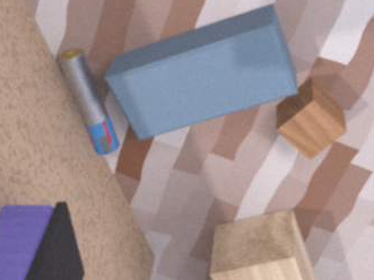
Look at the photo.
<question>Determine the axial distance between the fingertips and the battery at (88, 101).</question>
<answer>10.7 cm.</answer>
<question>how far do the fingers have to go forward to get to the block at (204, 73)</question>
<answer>9.6 cm.</answer>
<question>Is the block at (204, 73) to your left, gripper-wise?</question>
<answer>Yes.</answer>
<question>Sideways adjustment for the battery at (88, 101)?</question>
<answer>6.2 cm left.</answer>
